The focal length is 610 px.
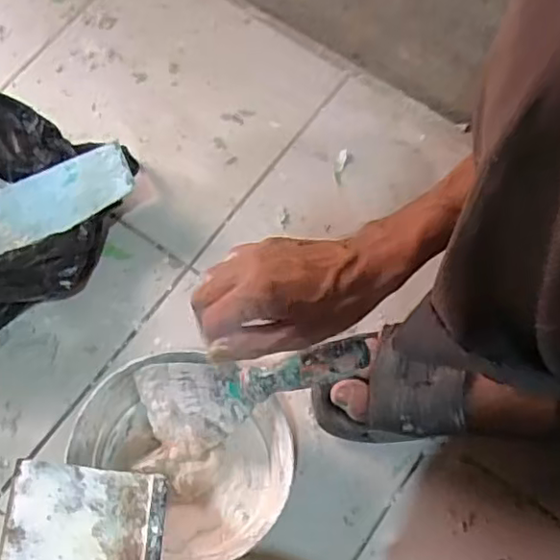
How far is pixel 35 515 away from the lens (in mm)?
324

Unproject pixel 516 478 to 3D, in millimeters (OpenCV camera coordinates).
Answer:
(224, 190, 567)

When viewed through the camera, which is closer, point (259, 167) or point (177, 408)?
point (177, 408)

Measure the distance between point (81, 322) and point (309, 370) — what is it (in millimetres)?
264

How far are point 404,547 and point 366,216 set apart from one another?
0.343 m

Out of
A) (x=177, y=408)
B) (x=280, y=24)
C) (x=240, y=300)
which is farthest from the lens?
(x=280, y=24)

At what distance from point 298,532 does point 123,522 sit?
0.783 feet

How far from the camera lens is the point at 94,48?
745 millimetres

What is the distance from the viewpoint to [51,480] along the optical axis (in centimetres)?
33.6

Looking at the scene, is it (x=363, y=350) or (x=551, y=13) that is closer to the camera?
(x=551, y=13)

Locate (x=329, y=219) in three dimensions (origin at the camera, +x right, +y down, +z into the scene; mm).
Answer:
(51, -60, 676)

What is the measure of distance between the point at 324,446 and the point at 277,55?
45.2 centimetres

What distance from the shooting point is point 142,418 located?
55.2cm

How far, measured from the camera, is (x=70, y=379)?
0.586m

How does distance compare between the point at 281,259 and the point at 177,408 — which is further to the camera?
the point at 177,408

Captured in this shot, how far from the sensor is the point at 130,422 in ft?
1.842

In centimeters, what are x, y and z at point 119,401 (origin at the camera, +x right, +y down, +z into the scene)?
(-14.9, 11.4, 54.5)

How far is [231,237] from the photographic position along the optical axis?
667mm

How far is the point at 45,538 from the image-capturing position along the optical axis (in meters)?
0.320

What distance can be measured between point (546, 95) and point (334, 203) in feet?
1.513

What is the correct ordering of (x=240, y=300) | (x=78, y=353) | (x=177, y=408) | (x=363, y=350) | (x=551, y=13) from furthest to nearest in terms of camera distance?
(x=78, y=353) → (x=177, y=408) → (x=363, y=350) → (x=240, y=300) → (x=551, y=13)

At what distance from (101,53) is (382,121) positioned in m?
0.332

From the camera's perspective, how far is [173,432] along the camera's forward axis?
531 millimetres
